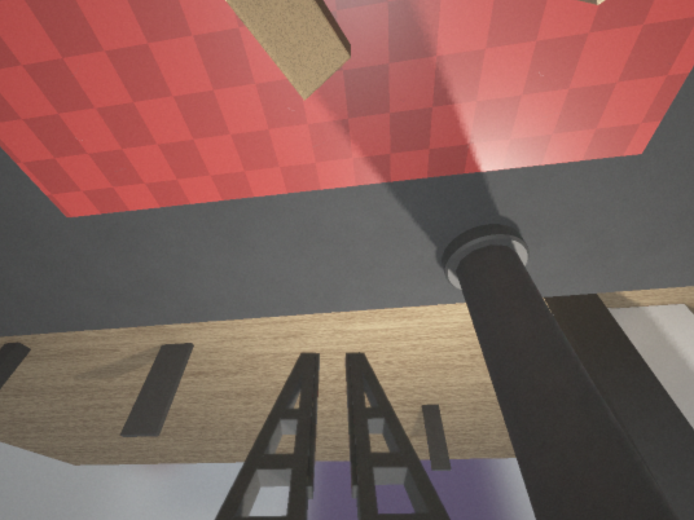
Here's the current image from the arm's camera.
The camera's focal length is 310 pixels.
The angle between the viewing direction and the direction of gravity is 43 deg.
